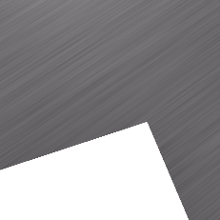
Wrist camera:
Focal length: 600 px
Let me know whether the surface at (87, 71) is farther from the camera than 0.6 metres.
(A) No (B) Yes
(A) No
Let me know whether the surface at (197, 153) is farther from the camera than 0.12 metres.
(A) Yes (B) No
(A) Yes
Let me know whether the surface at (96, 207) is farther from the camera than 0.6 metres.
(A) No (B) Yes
(A) No
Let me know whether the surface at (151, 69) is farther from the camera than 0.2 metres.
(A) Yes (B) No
(A) Yes
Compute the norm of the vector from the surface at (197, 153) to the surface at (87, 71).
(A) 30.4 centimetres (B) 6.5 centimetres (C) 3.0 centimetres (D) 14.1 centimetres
(B) 6.5 centimetres
